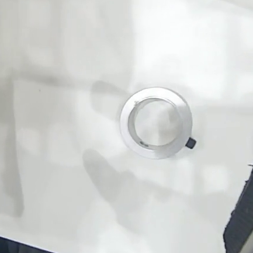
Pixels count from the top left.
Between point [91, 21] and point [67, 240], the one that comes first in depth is point [91, 21].
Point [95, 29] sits 204 mm from the camera.
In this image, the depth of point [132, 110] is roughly 202 mm.
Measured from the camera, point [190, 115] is 194 mm away.
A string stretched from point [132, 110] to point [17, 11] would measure 119 mm.
